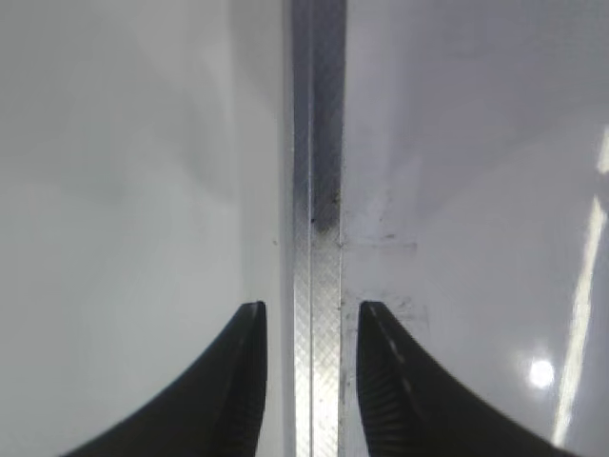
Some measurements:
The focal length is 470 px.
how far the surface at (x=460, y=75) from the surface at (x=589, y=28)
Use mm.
The segment joining the surface at (x=460, y=75) and the surface at (x=589, y=28) has a length of 47 mm.

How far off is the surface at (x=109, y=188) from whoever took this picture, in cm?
The surface at (x=109, y=188) appears at a camera distance of 14.7 cm.

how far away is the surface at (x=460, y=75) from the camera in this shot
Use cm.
Looking through the camera, the surface at (x=460, y=75) is about 15.4 cm away.

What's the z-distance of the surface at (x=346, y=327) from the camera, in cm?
The range from the camera to the surface at (x=346, y=327) is 17.3 cm.

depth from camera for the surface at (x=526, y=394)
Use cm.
In camera coordinates, the surface at (x=526, y=394) has a depth of 19.4 cm.

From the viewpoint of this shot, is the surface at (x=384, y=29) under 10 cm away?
No

